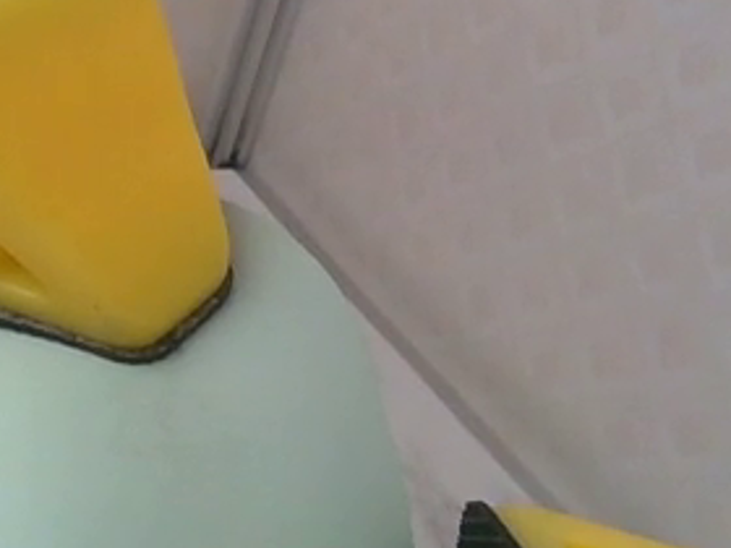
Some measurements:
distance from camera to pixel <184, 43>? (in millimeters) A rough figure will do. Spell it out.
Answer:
eight hundred forty-two millimetres
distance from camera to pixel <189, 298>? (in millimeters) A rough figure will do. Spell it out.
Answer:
ninety-two millimetres
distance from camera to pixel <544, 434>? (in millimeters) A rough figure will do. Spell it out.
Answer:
six hundred ninety-three millimetres
